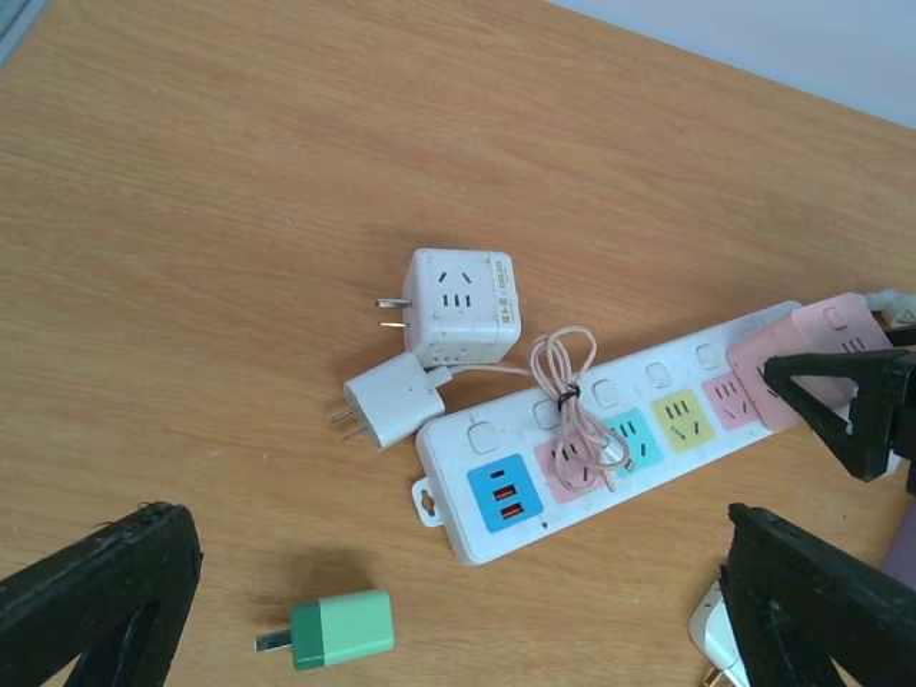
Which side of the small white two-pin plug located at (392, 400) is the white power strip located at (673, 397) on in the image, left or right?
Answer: right
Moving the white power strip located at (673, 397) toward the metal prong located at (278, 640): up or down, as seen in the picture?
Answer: down
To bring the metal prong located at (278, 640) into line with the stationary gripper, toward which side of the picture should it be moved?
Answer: right
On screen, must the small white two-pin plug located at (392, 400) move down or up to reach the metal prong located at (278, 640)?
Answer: down
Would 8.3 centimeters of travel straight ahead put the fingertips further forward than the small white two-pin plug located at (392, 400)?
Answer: no
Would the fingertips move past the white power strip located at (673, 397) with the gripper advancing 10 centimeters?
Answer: no
